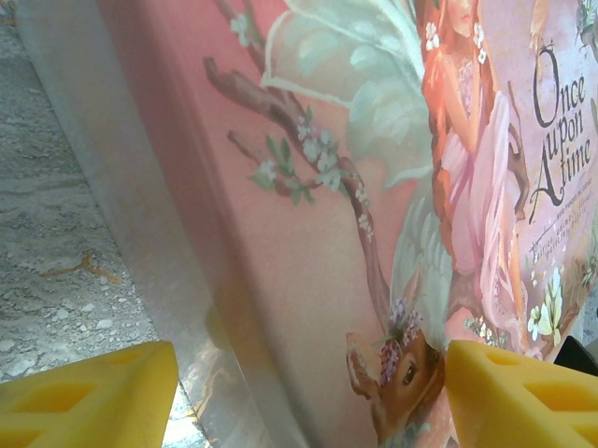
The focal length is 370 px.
Q: If I'm looking through this camera, how far away is the spot at pixel (408, 193)? Tell me briefly.
A: Approximately 7.5 centimetres.
Q: Any idea how far the spot at pixel (462, 427) is from the spot at pixel (14, 351)? Tell me briefly.
A: 11.9 centimetres or so.
Q: how far away is the spot at pixel (462, 427) from the camera in this shot
Tell me briefly.
A: I'd estimate 8.3 centimetres.
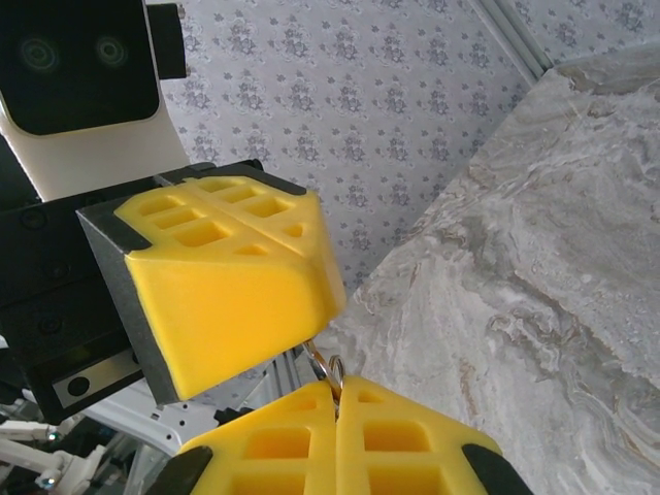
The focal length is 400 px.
Q: If I'm looking through this camera, how far away is the spot at pixel (472, 395)? Tell me briefly.
A: Approximately 41.2 centimetres.
Q: Any idea how far the spot at pixel (583, 473) is from the spot at pixel (418, 233)? Tell me briefly.
A: 45.1 centimetres or so.
Q: how far away is the spot at pixel (371, 120) from the camera in this shot
Tell me briefly.
A: I'd estimate 73.3 centimetres.
